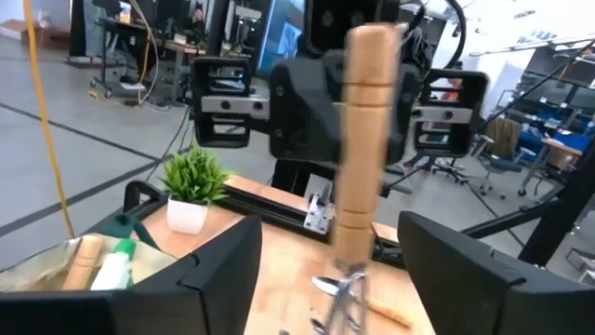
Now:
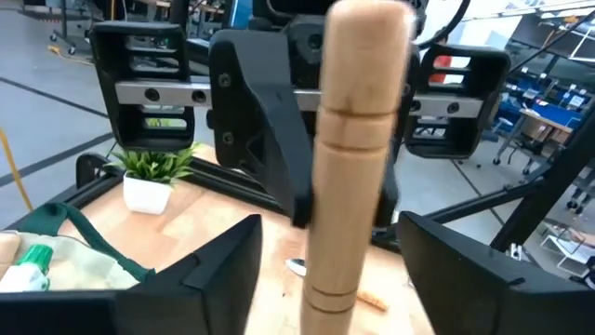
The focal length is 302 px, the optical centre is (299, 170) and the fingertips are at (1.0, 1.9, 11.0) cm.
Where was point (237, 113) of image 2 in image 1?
[286, 115]
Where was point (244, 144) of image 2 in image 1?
[290, 139]
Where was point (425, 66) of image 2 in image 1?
[426, 85]
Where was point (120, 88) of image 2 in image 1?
[204, 100]
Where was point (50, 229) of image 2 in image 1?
[125, 234]
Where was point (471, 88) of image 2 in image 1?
[463, 101]
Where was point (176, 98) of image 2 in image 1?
[241, 107]
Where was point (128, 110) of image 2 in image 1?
[206, 118]
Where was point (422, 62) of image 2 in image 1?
[423, 82]
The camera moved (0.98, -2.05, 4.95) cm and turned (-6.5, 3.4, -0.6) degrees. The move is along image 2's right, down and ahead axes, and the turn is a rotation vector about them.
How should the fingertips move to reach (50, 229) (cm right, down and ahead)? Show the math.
In image 1: (125, 234)
Lens distortion: small
Without the rotation = (125, 234) rotated by (6.5, -3.4, 0.6) degrees = (103, 199)
Shift in x = 103 - 50 = 53 px
Pixels from centre = 103 - 299 = -196 px
Depth = (focal length * move right - pixels from centre * move ahead) / shift = (302 * 0.98 - (-196) * 4.95) / 53 = (295.96 - (-970.2)) / 53 = 1266.16 / 53 = 23.9 cm
Right of the camera ≈ -20.0 cm
Down from the camera ≈ 4.7 cm
From the fingertips = (right, down, depth) - fingertips = (-20.0, 4.7, 23.9) - (1.0, 1.9, 11.0) = (-21.0, 2.8, 12.9) cm
Between the fingers? no
